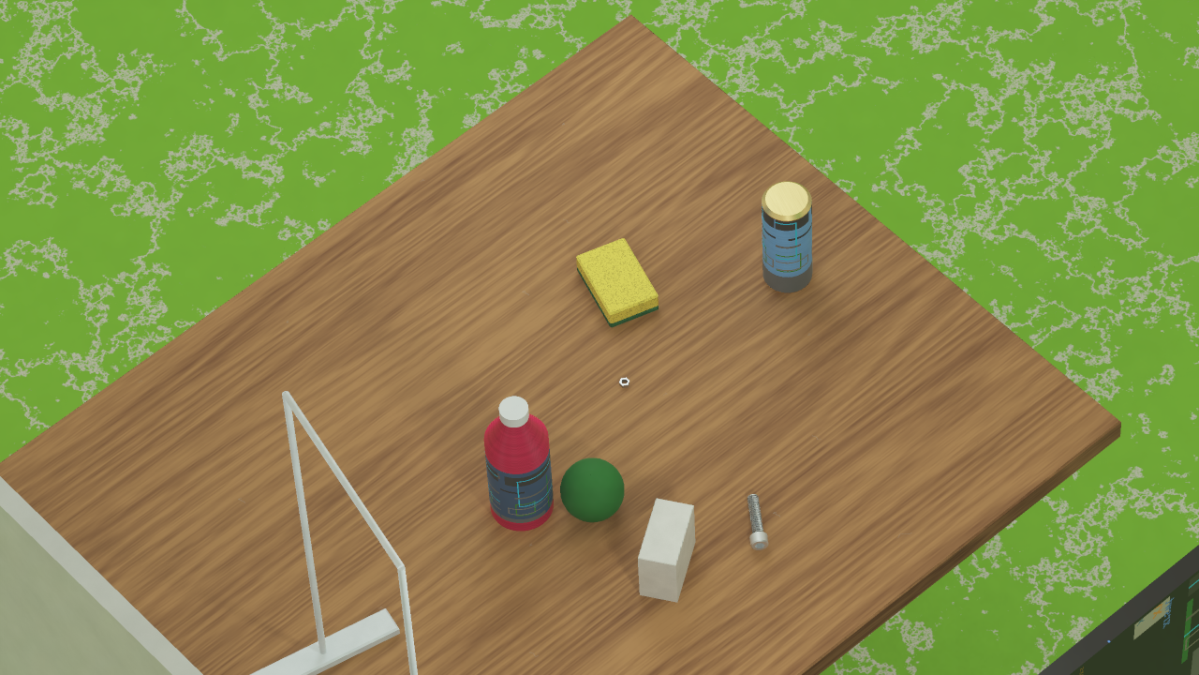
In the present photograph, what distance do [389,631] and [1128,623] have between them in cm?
85.9

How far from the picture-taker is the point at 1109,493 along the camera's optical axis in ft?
20.370

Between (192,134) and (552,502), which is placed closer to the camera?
(552,502)

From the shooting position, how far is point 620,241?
5.517 m

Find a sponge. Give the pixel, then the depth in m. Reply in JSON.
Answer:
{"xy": [617, 282], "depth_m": 5.484}

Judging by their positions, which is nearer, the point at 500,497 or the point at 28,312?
the point at 500,497

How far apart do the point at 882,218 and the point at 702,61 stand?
34.6 cm

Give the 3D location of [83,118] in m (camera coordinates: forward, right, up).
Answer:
(6.615, -0.663, 0.281)

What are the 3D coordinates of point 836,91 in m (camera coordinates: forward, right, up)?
(6.596, 0.303, 0.315)

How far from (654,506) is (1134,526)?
1095 millimetres

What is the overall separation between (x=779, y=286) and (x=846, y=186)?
1.035 metres

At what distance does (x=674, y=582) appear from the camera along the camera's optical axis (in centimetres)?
523.8

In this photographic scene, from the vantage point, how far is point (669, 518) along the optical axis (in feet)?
17.213

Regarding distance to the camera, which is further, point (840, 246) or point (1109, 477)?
point (1109, 477)

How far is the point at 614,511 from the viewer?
530.2 cm

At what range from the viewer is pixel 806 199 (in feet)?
17.726

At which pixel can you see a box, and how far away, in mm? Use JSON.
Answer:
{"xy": [666, 550], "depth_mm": 5223}

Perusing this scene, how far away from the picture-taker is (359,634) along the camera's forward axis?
5.244 m

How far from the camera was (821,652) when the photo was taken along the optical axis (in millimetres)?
5225
